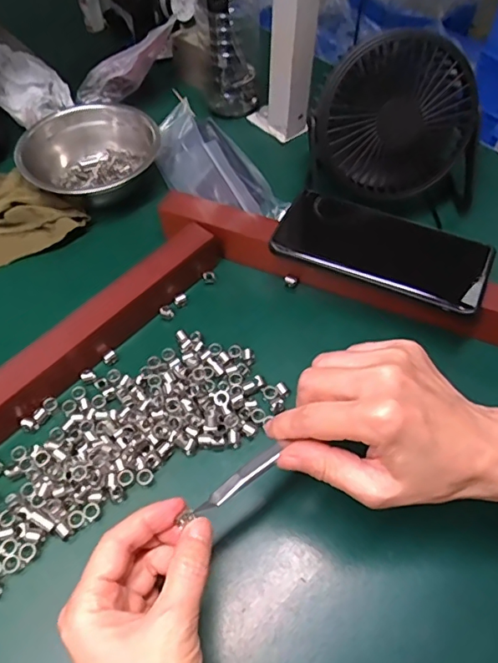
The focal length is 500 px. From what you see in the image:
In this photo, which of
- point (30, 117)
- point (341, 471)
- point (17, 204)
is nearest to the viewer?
point (341, 471)

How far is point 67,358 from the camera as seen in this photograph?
375mm

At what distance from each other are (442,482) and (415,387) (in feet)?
0.155

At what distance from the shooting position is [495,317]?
36.6cm

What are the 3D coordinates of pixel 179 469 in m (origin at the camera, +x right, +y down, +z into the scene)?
(-0.047, 0.093, 0.341)

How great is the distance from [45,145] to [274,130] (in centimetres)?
23.0

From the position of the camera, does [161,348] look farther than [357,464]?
Yes

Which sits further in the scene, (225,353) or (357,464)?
(225,353)

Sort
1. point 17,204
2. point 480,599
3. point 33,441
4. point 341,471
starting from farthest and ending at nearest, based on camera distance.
point 17,204
point 33,441
point 480,599
point 341,471

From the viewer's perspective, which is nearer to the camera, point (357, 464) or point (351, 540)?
point (357, 464)

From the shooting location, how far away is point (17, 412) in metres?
0.355

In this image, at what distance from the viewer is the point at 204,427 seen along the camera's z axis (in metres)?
0.345

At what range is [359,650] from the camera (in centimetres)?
28.2

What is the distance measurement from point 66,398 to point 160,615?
0.185 m

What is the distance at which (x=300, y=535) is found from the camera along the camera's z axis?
314mm

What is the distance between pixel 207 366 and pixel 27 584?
177mm

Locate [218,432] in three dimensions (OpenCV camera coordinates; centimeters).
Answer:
(-2.1, 6.9, 34.5)

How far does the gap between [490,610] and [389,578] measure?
0.058 m

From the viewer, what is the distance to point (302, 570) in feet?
0.994

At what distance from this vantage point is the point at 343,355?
0.273 m

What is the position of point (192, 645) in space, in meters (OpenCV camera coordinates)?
(-0.024, 0.136, 0.218)

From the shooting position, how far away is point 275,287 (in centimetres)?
42.9

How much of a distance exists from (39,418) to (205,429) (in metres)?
0.118
